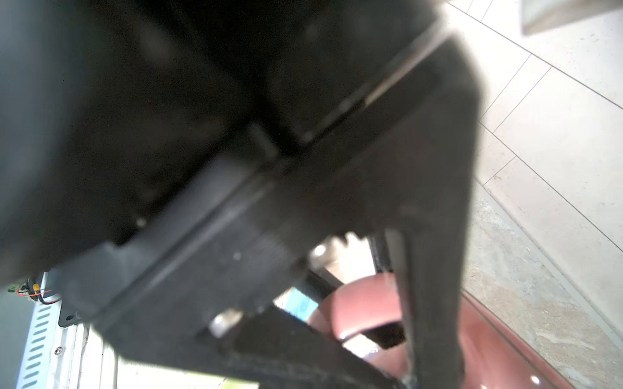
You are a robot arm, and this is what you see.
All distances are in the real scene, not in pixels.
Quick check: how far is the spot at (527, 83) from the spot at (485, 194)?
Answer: 192 mm.
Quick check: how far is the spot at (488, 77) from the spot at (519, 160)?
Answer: 162 mm.
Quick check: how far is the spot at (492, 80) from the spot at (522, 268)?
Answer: 331 mm.
